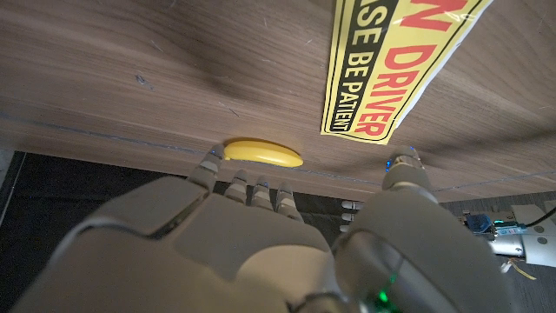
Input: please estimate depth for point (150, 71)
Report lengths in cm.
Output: 21.6 centimetres
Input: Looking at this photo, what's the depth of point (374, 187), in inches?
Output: 24.2 inches
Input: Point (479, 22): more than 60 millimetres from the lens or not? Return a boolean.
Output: true
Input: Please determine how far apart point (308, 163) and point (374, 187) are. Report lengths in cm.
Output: 28.8 centimetres
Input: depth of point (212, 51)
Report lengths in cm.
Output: 18.6 centimetres
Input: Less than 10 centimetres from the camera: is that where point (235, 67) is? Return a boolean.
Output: false
